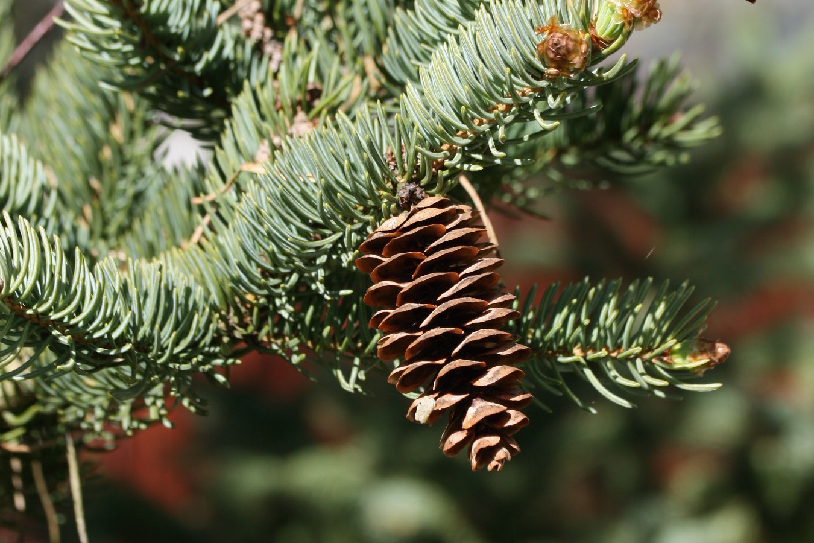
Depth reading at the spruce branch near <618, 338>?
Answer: About 0.216m
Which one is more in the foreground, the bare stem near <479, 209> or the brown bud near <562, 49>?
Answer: The brown bud
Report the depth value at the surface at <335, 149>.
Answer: About 0.196m
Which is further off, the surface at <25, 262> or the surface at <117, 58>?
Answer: The surface at <117, 58>
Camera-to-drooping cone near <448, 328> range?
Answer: About 0.189m
